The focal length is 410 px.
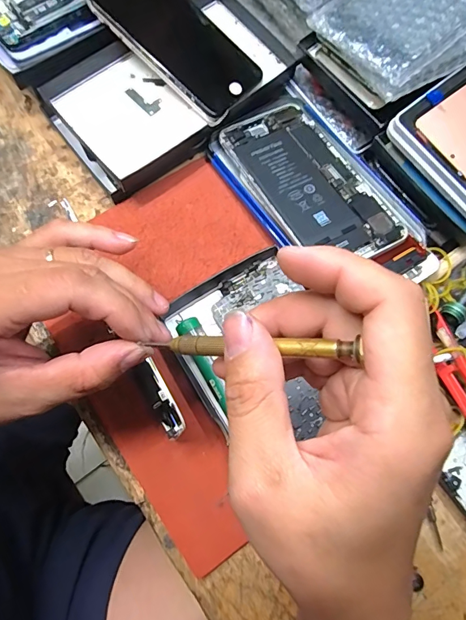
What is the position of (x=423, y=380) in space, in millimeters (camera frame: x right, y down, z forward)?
(58, 22, 124)

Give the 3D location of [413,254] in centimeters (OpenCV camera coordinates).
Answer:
(12.7, -3.9, 28.7)

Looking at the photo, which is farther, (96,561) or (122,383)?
(96,561)

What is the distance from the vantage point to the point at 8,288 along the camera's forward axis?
6.94 inches

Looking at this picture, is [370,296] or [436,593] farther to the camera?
[436,593]

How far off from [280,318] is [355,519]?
0.248 feet

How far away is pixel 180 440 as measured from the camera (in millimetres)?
278

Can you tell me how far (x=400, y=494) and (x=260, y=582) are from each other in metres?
0.18

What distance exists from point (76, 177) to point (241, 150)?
0.445ft

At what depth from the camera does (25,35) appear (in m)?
0.32

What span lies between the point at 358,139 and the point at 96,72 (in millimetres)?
218

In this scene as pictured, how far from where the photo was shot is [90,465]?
3.071 feet

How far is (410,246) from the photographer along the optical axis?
0.946 feet

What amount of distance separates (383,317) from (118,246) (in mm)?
154

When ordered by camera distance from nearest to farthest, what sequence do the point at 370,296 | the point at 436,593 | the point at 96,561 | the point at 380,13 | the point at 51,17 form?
the point at 370,296
the point at 436,593
the point at 380,13
the point at 51,17
the point at 96,561

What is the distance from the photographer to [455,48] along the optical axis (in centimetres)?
27.9

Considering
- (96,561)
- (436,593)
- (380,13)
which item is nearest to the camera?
(436,593)

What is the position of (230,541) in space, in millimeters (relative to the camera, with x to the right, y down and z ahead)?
(-2, 148, 261)

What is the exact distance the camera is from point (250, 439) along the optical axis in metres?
0.14

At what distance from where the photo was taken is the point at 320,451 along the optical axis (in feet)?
0.47

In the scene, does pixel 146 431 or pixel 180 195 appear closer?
pixel 146 431

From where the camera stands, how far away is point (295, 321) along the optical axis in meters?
0.16

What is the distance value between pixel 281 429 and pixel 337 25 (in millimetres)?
283
